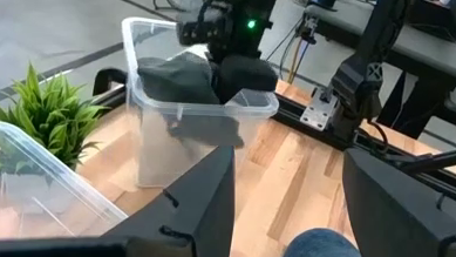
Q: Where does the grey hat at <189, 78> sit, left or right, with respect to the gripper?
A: Left
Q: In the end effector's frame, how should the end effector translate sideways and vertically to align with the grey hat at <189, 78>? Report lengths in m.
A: Left 0.100 metres; down 0.084 metres
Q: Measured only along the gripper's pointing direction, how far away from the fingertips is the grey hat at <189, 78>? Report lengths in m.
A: 0.360 metres
